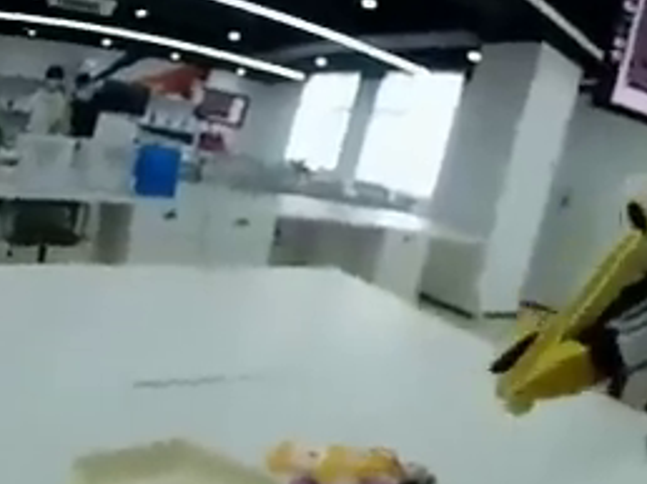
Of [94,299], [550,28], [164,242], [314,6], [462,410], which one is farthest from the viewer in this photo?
[314,6]

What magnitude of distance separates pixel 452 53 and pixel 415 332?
491.8cm

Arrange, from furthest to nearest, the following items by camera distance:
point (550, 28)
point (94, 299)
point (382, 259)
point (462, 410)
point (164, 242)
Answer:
point (550, 28)
point (382, 259)
point (164, 242)
point (94, 299)
point (462, 410)

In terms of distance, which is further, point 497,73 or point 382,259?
point 497,73

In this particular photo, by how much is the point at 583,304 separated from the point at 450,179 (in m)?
4.642

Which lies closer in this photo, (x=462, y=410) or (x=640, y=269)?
(x=640, y=269)

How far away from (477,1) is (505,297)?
270.1 cm

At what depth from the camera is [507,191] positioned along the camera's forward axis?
4.330 metres

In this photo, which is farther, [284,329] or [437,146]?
[437,146]

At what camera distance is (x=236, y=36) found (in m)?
6.316

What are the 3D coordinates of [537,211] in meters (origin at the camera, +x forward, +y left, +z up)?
(4.625, -1.957, 0.309)

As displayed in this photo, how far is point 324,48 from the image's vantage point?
5.977 m

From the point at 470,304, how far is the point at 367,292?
10.909 ft

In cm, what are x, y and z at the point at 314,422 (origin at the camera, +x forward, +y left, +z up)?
(60.6, 1.7, -20.8)

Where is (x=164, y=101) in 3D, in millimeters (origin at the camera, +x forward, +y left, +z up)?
(6007, 1993, 1668)

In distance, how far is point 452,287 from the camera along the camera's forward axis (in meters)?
4.550

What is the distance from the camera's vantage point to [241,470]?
434mm

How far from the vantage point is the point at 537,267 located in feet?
16.608

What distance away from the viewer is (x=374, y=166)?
5.792 m

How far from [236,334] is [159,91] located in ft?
19.114

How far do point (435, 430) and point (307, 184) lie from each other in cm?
422.3

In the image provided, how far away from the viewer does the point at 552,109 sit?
438.1cm

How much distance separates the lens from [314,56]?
608.4 centimetres
